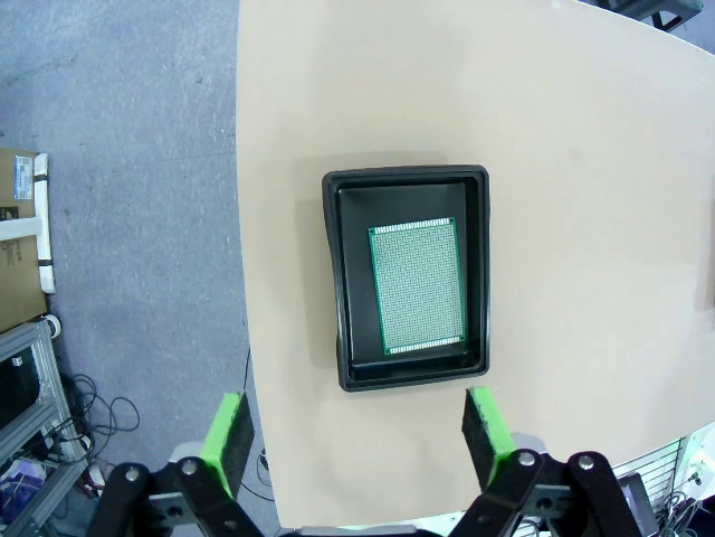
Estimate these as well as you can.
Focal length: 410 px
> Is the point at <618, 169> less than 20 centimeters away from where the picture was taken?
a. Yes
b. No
b
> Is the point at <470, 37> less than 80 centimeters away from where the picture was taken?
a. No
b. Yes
b
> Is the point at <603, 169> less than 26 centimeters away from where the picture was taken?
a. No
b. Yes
a
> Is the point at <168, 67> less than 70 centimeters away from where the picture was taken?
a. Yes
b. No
b
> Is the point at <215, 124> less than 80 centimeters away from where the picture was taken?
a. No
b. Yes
a
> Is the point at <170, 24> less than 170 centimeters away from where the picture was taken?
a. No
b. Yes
b
